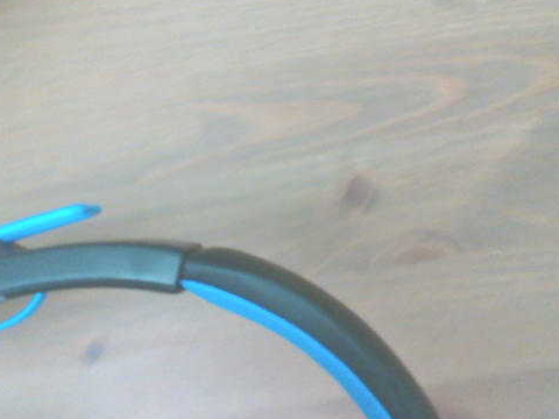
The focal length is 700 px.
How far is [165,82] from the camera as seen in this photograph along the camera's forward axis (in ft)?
0.846

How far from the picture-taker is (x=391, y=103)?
25.9 cm

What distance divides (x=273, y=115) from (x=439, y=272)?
83 millimetres

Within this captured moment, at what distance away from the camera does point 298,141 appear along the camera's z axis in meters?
0.257

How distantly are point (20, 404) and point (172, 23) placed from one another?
0.146 m

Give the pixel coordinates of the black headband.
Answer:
[288,312]

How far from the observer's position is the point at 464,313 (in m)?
0.255

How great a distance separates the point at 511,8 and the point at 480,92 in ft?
0.110

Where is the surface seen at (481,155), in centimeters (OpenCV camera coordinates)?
(7.3, -2.0, 25.9)

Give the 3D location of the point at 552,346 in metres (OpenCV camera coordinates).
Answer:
(0.097, 0.048, 0.256)

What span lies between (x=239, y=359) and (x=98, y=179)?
0.268 feet

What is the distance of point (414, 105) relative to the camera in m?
0.259

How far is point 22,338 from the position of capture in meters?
0.249

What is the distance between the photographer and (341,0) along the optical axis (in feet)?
0.857

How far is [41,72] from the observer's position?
0.257 metres
